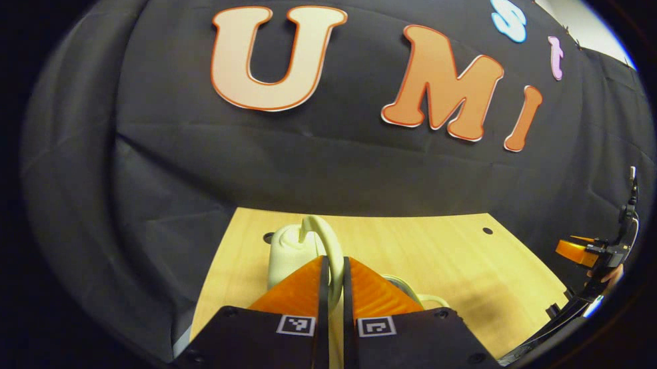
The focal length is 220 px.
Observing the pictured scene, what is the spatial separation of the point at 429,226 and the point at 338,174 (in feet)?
1.596

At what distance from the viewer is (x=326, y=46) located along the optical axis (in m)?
0.395

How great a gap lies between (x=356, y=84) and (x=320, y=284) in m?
0.493

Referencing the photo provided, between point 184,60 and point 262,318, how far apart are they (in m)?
0.604

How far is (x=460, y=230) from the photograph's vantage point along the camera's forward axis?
2.559 feet

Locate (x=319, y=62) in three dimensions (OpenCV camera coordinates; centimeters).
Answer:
(-2.4, -31.5, 41.5)

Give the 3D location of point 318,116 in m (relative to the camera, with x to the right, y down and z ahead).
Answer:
(-0.027, -0.191, 0.502)

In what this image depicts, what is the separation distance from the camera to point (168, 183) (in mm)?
556

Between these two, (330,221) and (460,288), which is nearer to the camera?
(460,288)

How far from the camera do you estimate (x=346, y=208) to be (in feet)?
2.286

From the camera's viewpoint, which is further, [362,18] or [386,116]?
[386,116]

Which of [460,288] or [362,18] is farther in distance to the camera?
[460,288]

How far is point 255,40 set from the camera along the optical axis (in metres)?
0.364

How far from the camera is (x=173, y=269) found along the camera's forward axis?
2.098ft

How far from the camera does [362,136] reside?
0.548 metres

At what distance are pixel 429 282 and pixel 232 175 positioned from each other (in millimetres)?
683

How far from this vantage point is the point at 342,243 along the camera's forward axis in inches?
26.20

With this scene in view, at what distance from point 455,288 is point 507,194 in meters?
0.657

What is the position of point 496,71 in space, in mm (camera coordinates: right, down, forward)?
(543, -400, 432)

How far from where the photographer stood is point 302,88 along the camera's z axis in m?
0.451

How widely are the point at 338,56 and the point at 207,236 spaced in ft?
2.514
